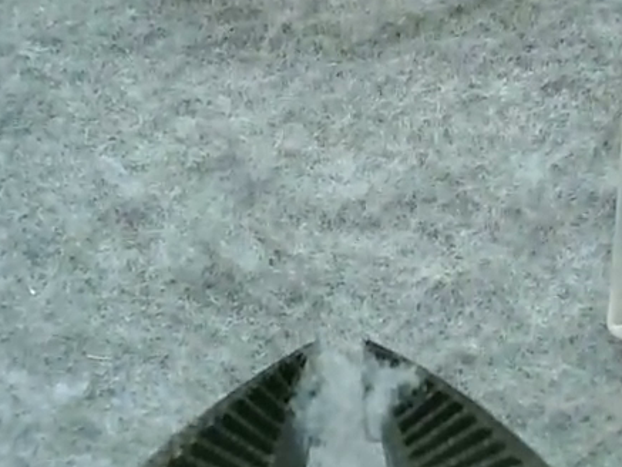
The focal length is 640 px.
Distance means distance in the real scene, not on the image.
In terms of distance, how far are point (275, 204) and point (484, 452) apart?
9.6cm

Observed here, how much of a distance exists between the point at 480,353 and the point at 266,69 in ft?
0.32

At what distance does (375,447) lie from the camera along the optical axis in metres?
0.15

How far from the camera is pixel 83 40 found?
0.20 metres

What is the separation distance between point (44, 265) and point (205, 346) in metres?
0.05

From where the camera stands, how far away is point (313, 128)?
17.9 cm

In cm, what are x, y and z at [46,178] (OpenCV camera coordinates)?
(-7.2, -1.5, 18.4)

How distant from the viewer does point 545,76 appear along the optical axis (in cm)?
17.6

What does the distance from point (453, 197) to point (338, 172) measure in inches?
1.24

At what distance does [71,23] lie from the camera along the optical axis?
19.9cm

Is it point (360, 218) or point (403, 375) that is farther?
point (360, 218)

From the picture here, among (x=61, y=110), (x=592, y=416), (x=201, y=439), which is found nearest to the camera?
(x=201, y=439)

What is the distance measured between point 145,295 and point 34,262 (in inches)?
1.25

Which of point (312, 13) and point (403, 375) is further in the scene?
point (312, 13)

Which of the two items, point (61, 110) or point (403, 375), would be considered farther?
point (61, 110)

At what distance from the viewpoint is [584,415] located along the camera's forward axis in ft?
0.49

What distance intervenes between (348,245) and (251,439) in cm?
7.3

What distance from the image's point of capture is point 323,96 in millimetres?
182

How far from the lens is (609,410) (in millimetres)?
148

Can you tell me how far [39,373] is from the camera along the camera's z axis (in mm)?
167

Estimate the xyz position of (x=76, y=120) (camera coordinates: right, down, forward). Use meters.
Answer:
(-0.066, -0.032, 0.189)

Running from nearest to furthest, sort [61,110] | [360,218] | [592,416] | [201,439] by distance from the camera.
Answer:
[201,439] < [592,416] < [360,218] < [61,110]

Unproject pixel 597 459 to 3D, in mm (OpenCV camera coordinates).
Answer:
(67, 53, 145)
